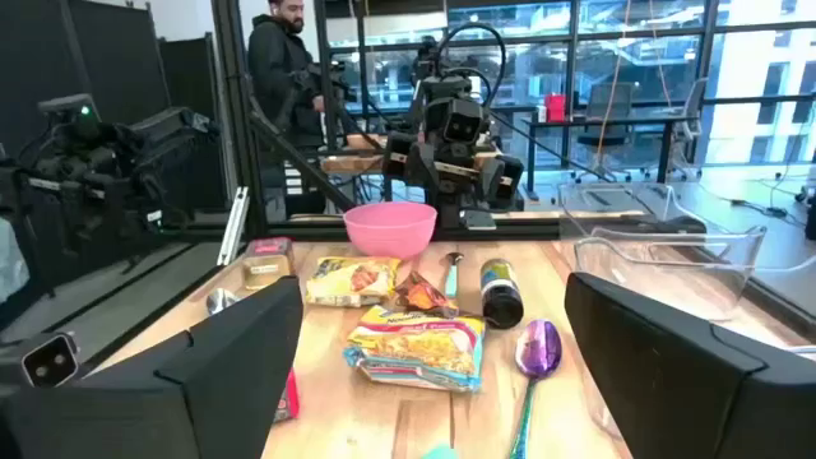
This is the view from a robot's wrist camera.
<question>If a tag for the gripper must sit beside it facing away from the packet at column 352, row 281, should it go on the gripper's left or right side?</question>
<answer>Right.</answer>
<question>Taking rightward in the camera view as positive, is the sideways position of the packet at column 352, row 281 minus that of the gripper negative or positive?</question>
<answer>Negative.</answer>
